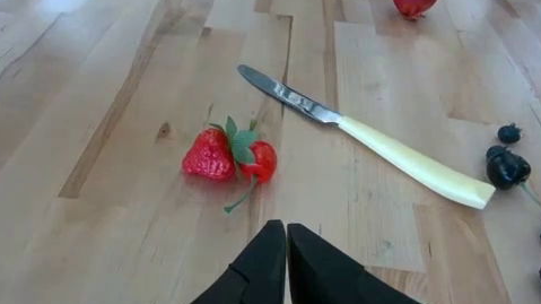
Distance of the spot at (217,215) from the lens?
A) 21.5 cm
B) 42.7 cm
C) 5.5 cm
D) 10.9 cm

A

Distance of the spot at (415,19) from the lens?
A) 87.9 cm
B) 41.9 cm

B

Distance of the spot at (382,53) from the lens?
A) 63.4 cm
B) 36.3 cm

B

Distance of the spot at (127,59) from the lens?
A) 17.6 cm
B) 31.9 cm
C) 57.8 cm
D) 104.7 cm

B

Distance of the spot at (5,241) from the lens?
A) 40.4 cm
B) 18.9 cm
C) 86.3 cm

B

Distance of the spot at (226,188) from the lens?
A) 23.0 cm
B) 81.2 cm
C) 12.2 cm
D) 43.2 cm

A

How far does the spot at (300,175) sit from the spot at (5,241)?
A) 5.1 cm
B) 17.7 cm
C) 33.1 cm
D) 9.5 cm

B

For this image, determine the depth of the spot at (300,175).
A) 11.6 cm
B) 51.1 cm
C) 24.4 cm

C

